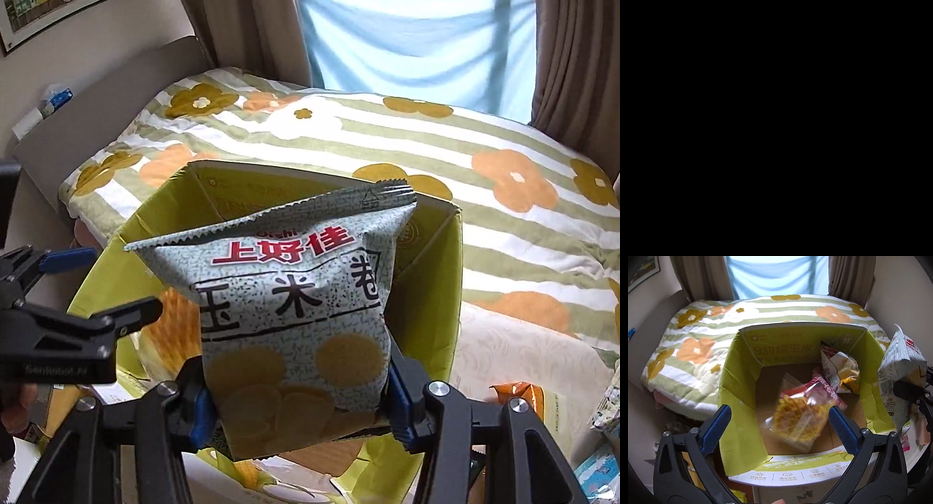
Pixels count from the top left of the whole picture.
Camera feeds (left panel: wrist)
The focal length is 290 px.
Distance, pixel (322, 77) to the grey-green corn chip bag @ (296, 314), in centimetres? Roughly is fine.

157

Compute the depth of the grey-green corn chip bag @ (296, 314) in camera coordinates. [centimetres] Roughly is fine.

8

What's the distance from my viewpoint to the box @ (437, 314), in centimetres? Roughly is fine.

20

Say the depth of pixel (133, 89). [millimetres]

967

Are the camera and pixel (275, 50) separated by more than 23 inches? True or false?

True

